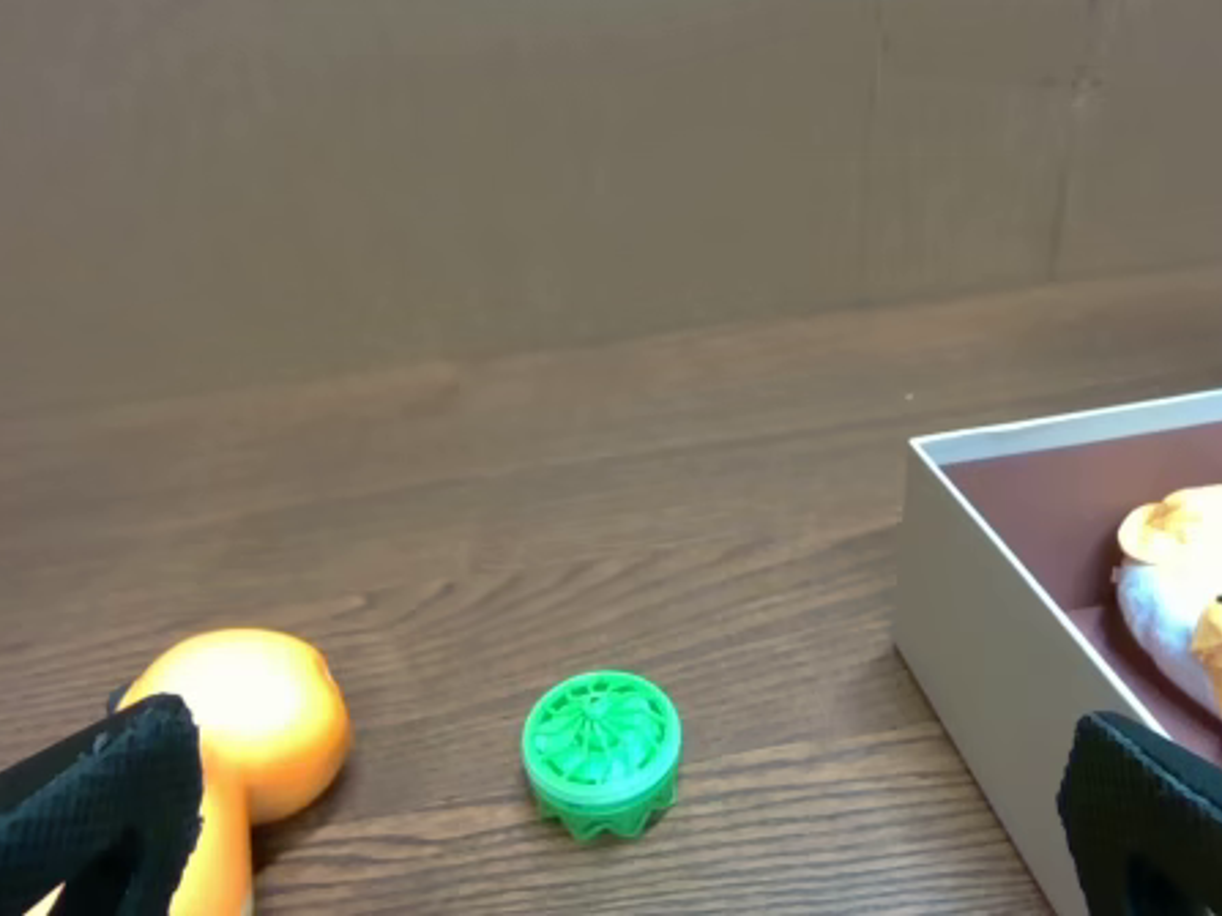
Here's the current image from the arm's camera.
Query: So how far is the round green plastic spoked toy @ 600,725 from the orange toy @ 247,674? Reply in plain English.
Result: Somewhere around 0.112 meters.
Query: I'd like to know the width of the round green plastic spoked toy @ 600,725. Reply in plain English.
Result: Just about 0.049 meters.
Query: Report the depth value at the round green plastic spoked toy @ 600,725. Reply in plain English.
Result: Close to 0.287 meters.
